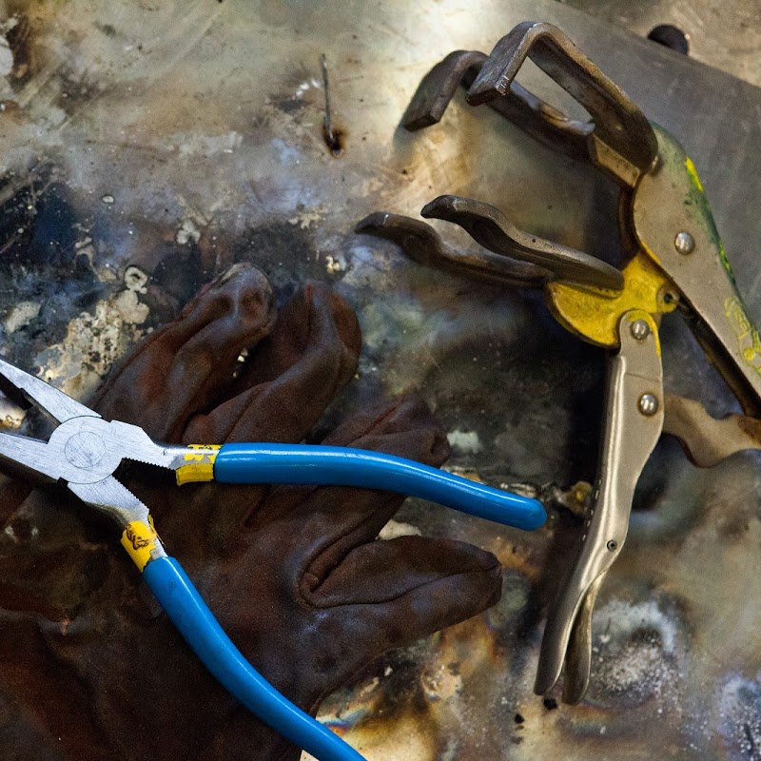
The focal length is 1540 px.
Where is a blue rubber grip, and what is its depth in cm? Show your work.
Pixel: (372, 478)
Edges: (219, 451), (545, 510)
Apparent size = sqrt((545 - 219)^2 + (510 - 451)^2) = 331 px
Actual size ≈ 10.7 cm
Depth = focal length * actual size / apparent size = 1540 * 10.7 / 331 = 49.8 cm
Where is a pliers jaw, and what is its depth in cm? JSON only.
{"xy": [65, 447], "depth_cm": 49.0}
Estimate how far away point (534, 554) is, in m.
0.55
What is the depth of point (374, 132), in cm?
55.6
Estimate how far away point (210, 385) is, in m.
0.52
